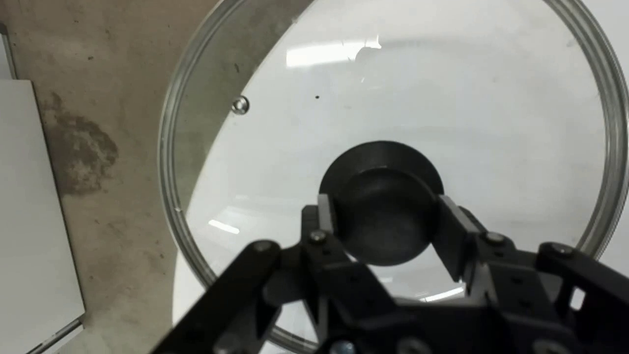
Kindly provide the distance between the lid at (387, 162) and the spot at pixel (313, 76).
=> I'd say 5.8 inches.
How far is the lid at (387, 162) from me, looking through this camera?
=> About 6.5 inches.
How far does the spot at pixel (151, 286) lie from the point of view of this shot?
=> 53.2 inches.
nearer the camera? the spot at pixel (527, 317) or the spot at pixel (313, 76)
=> Should be the spot at pixel (527, 317).
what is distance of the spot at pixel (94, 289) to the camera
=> Approximately 56.0 inches.
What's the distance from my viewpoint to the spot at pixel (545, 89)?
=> The spot at pixel (545, 89) sits about 9.9 inches away.
